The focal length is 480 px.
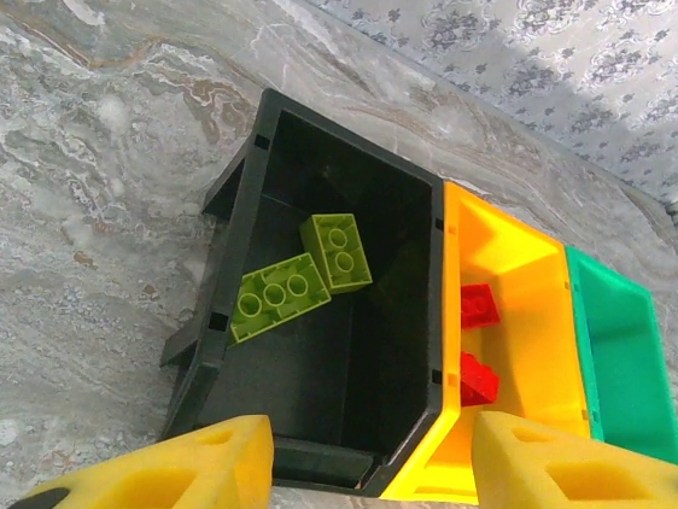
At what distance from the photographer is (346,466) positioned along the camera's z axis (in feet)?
0.762

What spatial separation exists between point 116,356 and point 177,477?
18.5cm

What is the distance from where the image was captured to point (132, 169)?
0.271 metres

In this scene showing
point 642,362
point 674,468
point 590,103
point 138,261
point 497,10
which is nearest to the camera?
point 674,468

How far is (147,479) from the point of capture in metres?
0.071

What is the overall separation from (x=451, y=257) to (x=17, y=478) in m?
0.228

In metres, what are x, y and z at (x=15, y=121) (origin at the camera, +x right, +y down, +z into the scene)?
(-0.164, -0.068, 0.247)

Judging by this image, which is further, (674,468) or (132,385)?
(132,385)

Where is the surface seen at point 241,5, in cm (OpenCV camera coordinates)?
(-7.3, -18.7, 36.0)

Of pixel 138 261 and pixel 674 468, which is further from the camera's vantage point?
pixel 138 261

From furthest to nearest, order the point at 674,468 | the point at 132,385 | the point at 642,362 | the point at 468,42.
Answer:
1. the point at 468,42
2. the point at 642,362
3. the point at 132,385
4. the point at 674,468

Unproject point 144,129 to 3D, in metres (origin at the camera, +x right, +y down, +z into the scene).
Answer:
(-0.114, -0.073, 0.283)

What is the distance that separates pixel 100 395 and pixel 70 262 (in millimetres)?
67

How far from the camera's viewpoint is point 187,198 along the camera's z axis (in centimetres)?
28.3

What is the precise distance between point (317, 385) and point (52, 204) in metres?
0.171

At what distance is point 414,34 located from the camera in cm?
45.8

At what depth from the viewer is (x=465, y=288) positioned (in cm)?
34.5

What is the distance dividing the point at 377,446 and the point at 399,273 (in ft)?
0.322

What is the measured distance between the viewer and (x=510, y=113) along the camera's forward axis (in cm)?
55.5

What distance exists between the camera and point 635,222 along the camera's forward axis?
61.0 cm

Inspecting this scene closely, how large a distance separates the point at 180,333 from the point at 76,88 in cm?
15.6

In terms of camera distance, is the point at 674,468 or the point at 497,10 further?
the point at 497,10

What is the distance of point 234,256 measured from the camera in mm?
199
